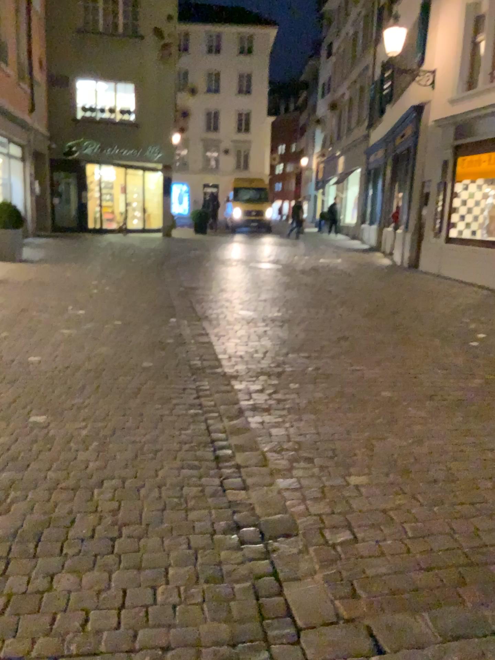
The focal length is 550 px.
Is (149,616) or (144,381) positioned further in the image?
(144,381)

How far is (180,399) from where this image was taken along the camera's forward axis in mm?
3646

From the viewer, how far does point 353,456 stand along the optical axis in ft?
9.71

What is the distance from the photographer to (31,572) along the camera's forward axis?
6.30ft

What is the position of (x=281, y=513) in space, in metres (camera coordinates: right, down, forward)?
(0.15, 0.83, 2.40)

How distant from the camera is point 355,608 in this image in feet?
6.06

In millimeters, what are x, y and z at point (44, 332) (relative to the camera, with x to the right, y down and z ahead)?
(-1789, 87, 4863)

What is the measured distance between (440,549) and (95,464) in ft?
5.26

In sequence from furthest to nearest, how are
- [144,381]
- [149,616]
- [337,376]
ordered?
[337,376] > [144,381] > [149,616]

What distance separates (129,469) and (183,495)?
35 cm

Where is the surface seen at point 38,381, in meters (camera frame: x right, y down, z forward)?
(-1.41, 0.40, 3.73)

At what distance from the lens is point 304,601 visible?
1879 mm

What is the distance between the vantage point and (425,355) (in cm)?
490

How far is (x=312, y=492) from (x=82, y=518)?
1.03 m

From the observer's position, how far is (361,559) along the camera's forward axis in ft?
6.90

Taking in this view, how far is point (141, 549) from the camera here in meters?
2.08

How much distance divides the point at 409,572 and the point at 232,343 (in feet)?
10.3

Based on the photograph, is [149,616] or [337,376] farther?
[337,376]

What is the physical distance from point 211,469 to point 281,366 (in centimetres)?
178

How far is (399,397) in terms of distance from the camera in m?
3.87

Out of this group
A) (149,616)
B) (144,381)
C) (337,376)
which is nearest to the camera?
(149,616)

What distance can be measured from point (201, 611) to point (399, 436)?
180 centimetres
